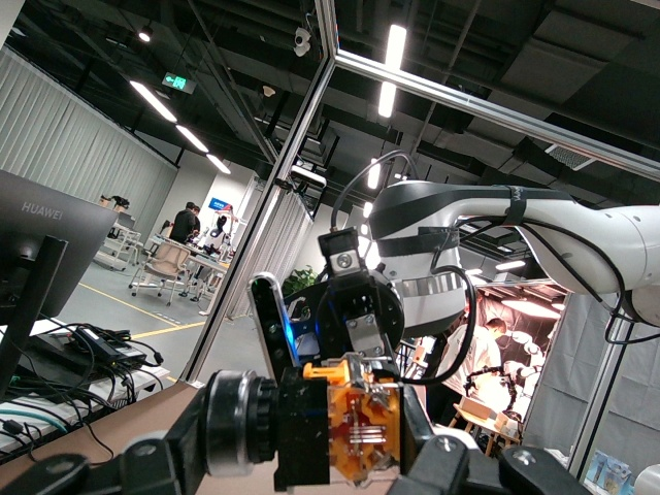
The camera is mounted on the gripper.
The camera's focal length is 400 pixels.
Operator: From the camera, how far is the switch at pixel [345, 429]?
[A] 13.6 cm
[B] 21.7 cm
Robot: A
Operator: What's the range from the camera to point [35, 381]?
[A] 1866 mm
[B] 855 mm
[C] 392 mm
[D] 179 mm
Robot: B
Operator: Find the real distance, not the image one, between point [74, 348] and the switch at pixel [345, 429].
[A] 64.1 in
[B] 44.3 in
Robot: B
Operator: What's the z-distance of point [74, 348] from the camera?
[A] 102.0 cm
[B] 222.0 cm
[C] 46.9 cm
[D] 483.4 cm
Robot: A
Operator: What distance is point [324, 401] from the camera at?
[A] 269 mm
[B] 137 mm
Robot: B
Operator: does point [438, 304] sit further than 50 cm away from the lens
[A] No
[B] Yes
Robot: A
